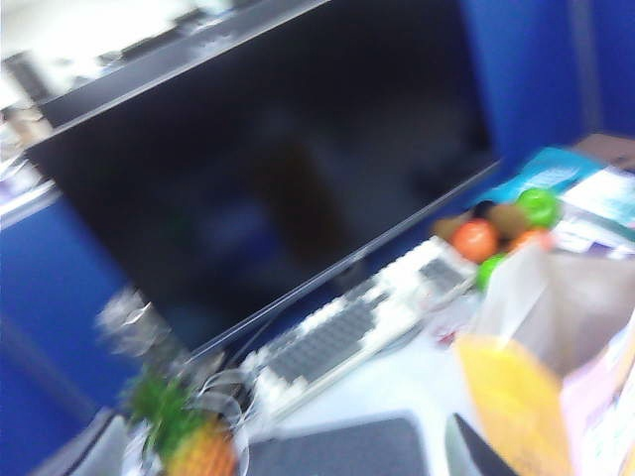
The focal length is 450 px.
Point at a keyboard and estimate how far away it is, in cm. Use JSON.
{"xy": [347, 331], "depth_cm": 78.9}
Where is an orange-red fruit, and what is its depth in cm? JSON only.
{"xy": [474, 240], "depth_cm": 78.7}
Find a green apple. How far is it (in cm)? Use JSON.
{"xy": [539, 203], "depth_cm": 78.5}
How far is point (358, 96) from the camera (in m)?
0.64
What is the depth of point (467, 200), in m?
0.96
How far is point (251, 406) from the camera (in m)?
0.77
